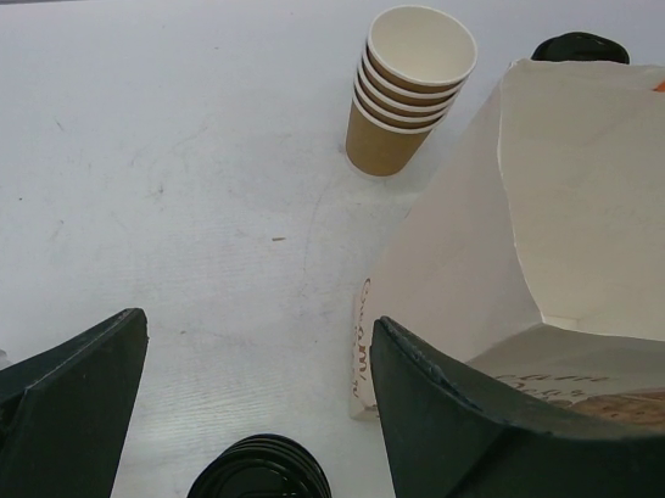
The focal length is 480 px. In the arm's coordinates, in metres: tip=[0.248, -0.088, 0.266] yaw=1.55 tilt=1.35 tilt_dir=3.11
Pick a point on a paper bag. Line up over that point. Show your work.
Paper bag: at (538, 158)
Where the gripper would land: (242, 433)
Error right in the picture ≈ 0.143 m
Error up in the picture ≈ 0.109 m
Picture right, in the arm's axes = (cos(yaw), sin(yaw)) = (cos(1.55), sin(1.55)) = (0.021, 1.000)
Picture up, in the arm's axes = (-sin(yaw), cos(yaw)) = (-1.000, 0.021)
Move = error right · picture right + error up · picture up = 0.143 · (0.021, 1.000) + 0.109 · (-1.000, 0.021) = (-0.106, 0.145) m
Goal = tip + move = (0.248, -0.088) + (-0.106, 0.145) = (0.142, 0.057) m
Length of the move = √((-0.106)² + 0.145²) = 0.180 m
Lined up to begin with (within 0.02 m)? 0.180 ≥ 0.02, so no
